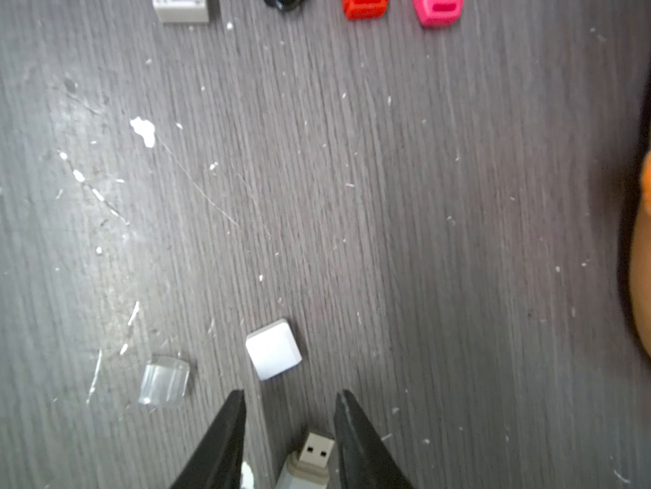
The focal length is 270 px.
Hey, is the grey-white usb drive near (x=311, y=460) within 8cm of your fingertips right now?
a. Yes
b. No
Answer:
a. Yes
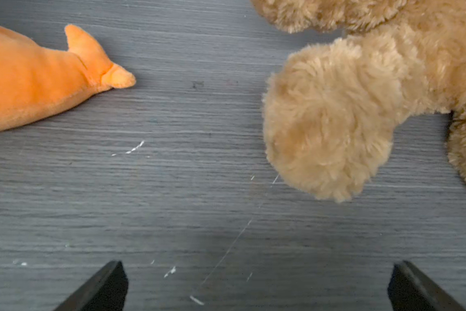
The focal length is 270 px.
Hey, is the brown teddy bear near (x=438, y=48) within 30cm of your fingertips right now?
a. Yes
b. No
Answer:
a. Yes
